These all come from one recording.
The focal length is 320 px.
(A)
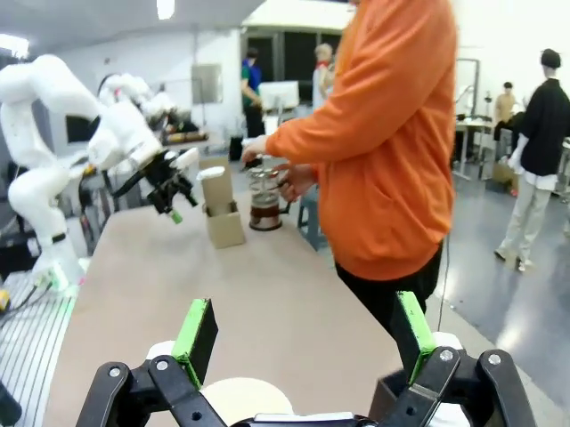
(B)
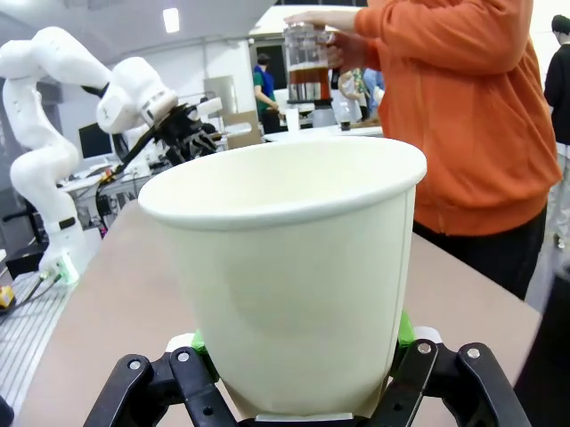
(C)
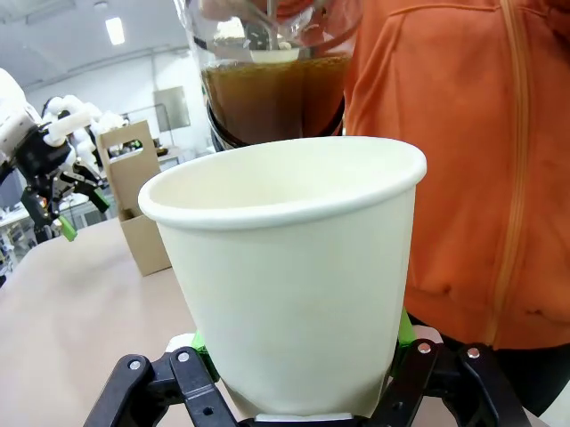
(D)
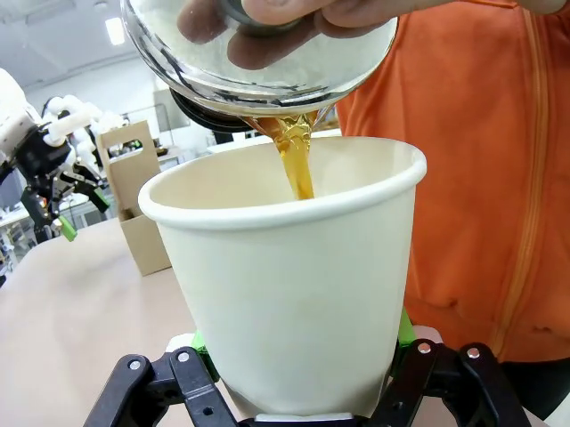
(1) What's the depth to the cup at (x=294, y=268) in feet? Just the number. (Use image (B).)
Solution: 0.2
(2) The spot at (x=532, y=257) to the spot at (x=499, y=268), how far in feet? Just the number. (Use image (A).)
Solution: 1.6
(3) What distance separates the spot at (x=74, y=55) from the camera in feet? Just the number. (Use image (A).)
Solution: 16.0
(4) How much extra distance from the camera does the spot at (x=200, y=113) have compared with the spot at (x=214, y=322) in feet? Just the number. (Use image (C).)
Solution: 19.2
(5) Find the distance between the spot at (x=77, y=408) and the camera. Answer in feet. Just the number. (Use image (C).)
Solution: 0.7
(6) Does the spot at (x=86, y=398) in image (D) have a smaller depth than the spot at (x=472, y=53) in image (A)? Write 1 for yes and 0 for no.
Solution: 1
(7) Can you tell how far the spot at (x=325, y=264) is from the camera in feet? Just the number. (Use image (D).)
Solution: 0.2
